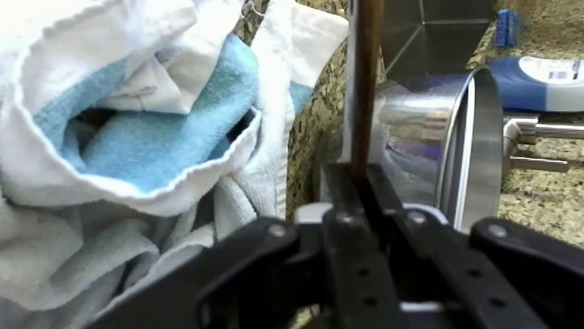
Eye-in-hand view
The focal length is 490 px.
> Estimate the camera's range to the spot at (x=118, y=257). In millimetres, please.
roughly 226 mm
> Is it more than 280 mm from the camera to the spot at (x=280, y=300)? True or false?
false
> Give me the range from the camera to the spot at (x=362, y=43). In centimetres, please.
roughly 13.2 cm
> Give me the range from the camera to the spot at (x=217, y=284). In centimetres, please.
roughly 10.0 cm
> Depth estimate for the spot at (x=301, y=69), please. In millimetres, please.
roughly 383 mm
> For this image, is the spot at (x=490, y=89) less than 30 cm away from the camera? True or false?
false
